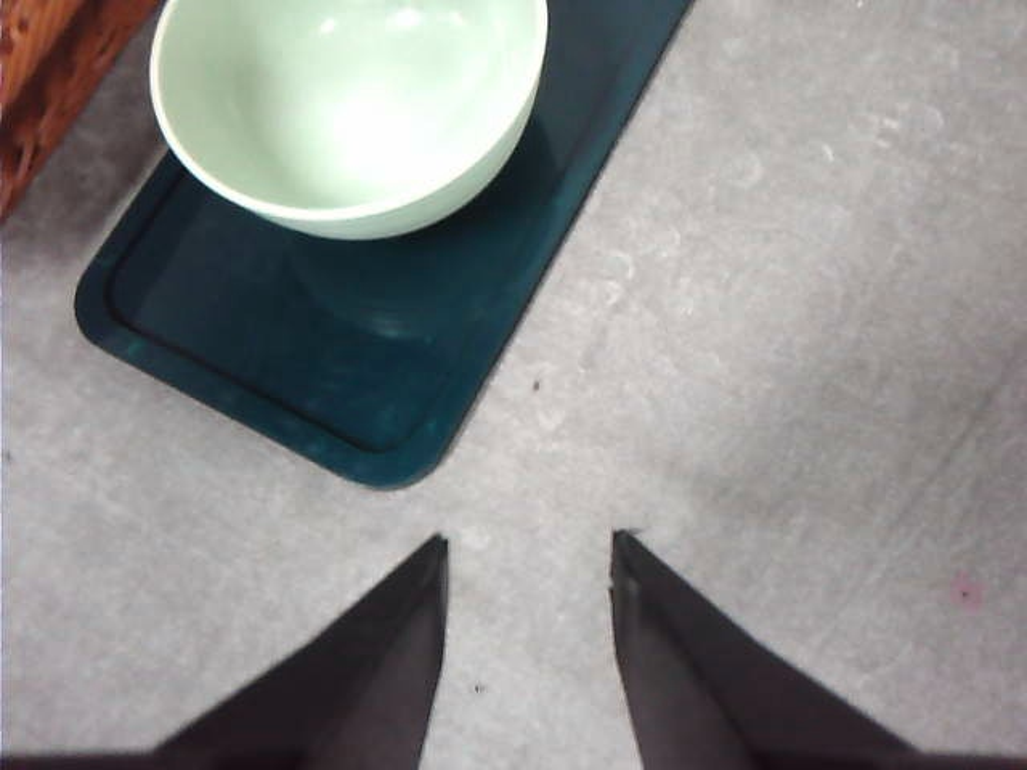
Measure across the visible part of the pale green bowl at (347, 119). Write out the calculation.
True size ≈ 11.7 cm
Edge pixels: (158, 119), (527, 119)
Size in pixels = 527 − 158 = 369 px
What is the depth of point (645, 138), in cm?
28.9
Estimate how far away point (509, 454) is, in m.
0.262
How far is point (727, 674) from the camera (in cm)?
8.0
